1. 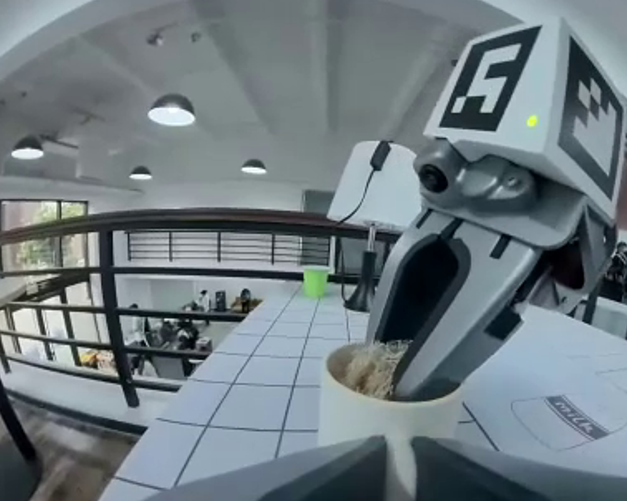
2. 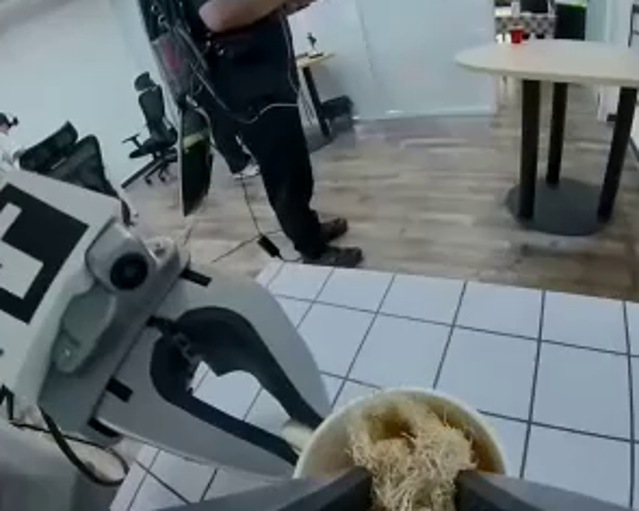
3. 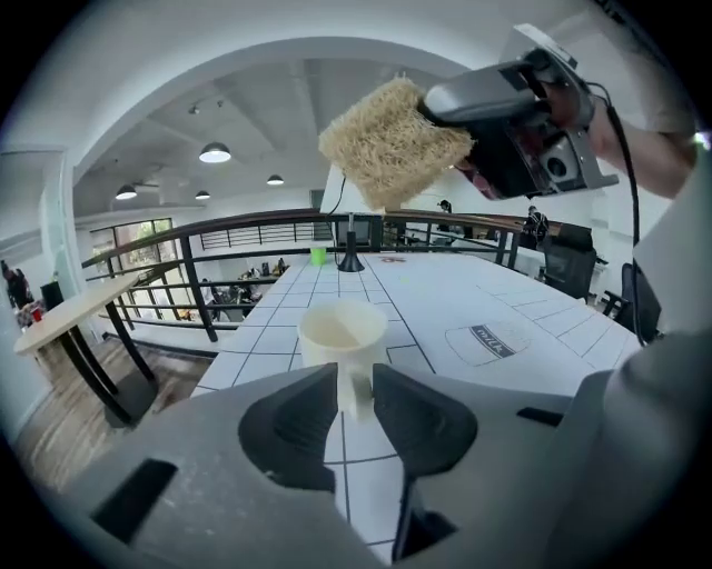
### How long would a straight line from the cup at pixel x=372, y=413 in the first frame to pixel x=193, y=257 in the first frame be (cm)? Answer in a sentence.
The cup at pixel x=372, y=413 in the first frame and pixel x=193, y=257 in the first frame are 763.0 cm apart.

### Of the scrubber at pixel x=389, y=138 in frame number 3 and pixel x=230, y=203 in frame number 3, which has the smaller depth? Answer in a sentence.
Comparing the scrubber at pixel x=389, y=138 in frame number 3 with pixel x=230, y=203 in frame number 3, the nearer to the camera is the scrubber at pixel x=389, y=138 in frame number 3.

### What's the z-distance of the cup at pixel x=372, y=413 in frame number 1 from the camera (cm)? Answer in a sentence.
Relative to the camera, the cup at pixel x=372, y=413 in frame number 1 sits at a depth of 9.4 cm.

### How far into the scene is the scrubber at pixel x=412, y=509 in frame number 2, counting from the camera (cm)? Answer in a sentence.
Looking through the camera, the scrubber at pixel x=412, y=509 in frame number 2 is about 7.6 cm away.

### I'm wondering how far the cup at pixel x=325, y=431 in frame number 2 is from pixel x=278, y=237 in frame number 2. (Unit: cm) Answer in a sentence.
The 3D distance between pixel x=278, y=237 in frame number 2 and the cup at pixel x=325, y=431 in frame number 2 comes to 196.2 cm.

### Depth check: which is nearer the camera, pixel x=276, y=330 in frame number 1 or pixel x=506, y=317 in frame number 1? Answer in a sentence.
For pixel x=276, y=330 in frame number 1 versus pixel x=506, y=317 in frame number 1, closer to the camera is pixel x=506, y=317 in frame number 1.

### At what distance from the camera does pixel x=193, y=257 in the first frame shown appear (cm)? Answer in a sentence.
Along the camera's viewing axis, pixel x=193, y=257 in the first frame shown is 699.3 cm out.

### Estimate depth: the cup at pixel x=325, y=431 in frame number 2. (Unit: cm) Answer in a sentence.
As far as I can tell, the cup at pixel x=325, y=431 in frame number 2 is 11.9 cm from the camera.

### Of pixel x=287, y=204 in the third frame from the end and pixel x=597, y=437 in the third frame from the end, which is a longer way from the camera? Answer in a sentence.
Of pixel x=287, y=204 in the third frame from the end and pixel x=597, y=437 in the third frame from the end, the camera is farther from pixel x=287, y=204 in the third frame from the end.

